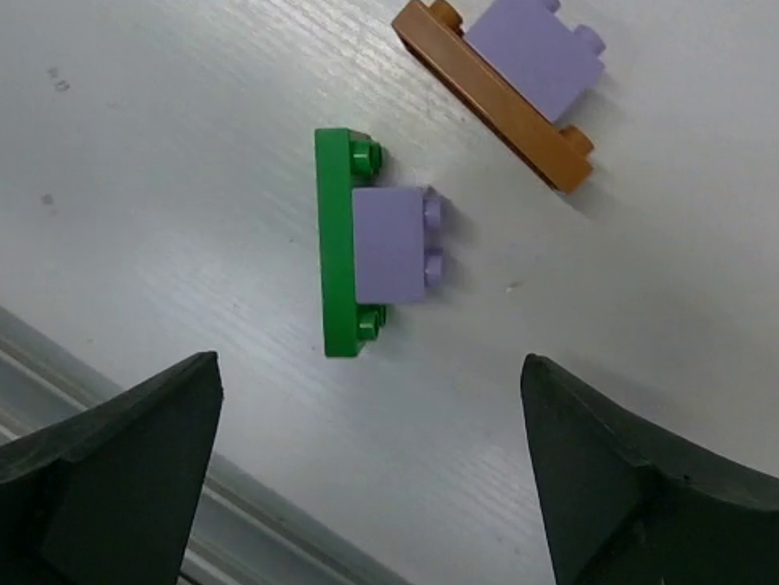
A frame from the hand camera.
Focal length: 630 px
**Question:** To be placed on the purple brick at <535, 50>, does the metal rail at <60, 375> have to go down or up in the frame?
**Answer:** up

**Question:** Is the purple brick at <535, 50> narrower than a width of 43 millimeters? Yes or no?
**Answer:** yes

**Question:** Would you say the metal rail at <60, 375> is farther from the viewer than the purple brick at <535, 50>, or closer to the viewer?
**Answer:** farther

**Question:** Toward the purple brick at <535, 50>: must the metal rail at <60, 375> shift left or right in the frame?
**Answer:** right

